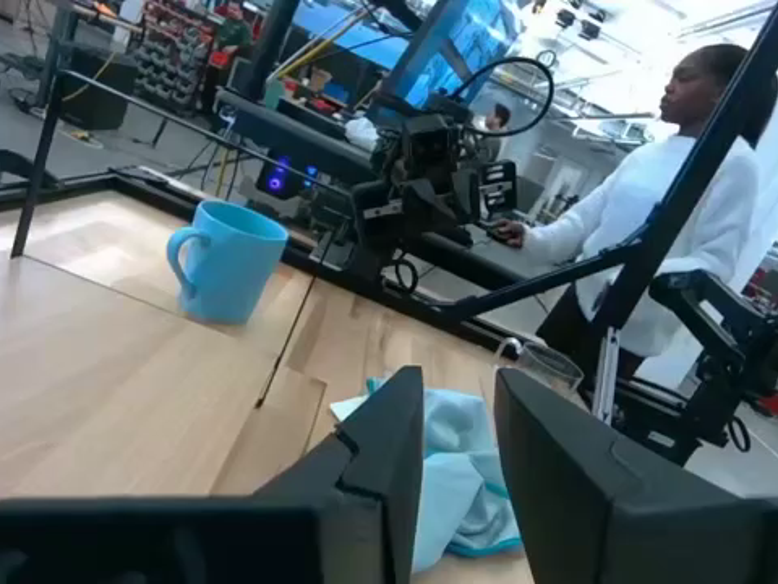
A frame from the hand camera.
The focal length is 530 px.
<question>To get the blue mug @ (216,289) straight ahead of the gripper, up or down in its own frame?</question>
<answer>Down</answer>
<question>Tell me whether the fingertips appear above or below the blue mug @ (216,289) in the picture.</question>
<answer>Below</answer>
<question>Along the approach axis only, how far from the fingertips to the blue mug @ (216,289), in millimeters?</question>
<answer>303 millimeters</answer>
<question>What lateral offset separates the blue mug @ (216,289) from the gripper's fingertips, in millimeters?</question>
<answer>Left: 170 millimeters</answer>
